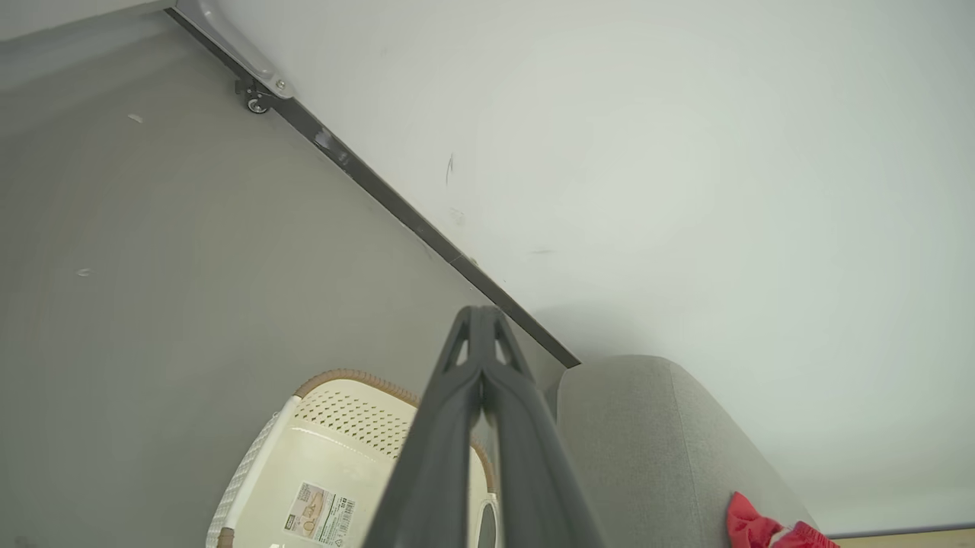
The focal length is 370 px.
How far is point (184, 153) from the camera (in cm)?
56.2
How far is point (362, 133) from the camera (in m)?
0.749
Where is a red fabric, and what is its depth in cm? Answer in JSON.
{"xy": [752, 527], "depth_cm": 49.2}
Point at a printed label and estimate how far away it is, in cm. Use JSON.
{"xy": [320, 518], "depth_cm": 47.8}
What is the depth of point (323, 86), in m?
0.699
